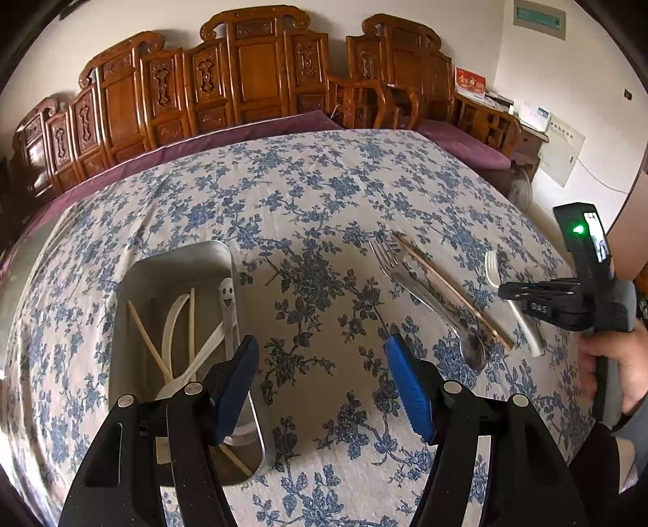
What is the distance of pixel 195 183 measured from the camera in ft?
1.32

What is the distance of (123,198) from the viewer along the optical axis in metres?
0.39

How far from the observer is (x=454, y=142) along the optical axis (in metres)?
0.85

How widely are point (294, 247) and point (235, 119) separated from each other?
104.4 centimetres

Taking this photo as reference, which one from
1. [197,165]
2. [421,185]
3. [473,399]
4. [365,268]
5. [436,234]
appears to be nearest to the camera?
[473,399]

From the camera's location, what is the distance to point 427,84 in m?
1.05

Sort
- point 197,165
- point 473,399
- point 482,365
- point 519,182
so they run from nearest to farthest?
1. point 473,399
2. point 482,365
3. point 197,165
4. point 519,182

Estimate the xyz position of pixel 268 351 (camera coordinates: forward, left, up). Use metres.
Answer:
(0.214, 0.050, -0.068)

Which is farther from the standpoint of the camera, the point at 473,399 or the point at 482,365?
the point at 482,365

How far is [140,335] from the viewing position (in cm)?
19.3

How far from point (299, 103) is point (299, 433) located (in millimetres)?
1278

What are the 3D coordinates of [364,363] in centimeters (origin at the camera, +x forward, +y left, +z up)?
(20.9, -3.6, -7.7)

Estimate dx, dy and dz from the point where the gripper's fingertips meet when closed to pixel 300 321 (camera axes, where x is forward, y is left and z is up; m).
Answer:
(0.104, 0.022, -0.008)

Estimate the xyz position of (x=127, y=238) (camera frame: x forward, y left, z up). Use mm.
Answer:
(309, 319, 61)

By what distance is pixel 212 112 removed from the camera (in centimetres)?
90.0

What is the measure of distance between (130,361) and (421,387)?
22.8cm

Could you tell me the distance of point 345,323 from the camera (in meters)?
0.23

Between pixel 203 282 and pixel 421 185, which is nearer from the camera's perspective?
pixel 203 282

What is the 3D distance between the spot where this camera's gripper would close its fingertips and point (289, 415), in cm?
9.5

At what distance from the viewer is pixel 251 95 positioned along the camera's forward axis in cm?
91.0

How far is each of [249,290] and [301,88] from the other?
45.39 inches

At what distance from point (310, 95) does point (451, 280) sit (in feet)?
3.81

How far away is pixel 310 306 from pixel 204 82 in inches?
47.40

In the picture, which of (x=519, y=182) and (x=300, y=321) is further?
(x=519, y=182)

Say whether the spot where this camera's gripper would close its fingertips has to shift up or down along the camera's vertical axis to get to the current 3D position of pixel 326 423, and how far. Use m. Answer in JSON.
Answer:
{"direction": "down", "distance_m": 0.083}

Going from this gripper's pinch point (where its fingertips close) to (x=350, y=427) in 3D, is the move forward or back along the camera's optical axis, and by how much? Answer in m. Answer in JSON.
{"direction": "forward", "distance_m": 0.042}

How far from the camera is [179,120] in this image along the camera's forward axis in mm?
860
